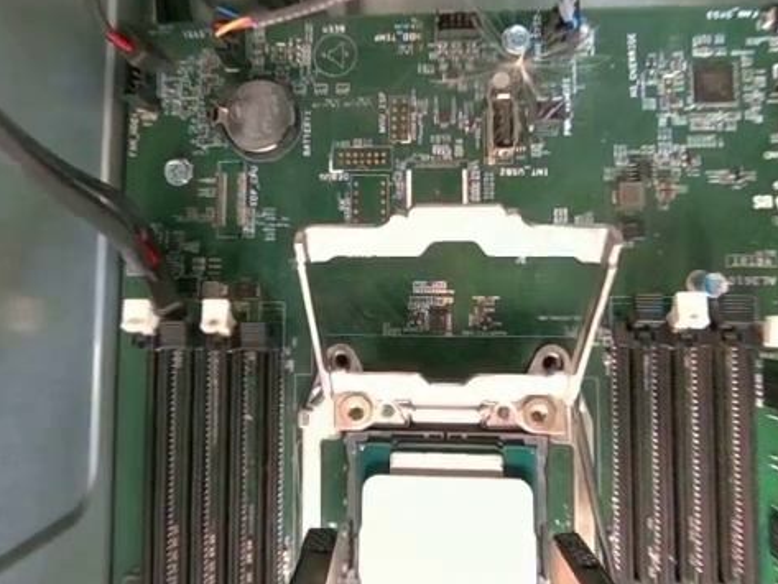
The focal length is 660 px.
**Question:** How far is the circuit board from where the picture was taken in mm?
**Answer:** 172

**Question:** Give your best guess for how wide the chip at (x=713, y=74) is. Measure in mm.
**Answer:** 11

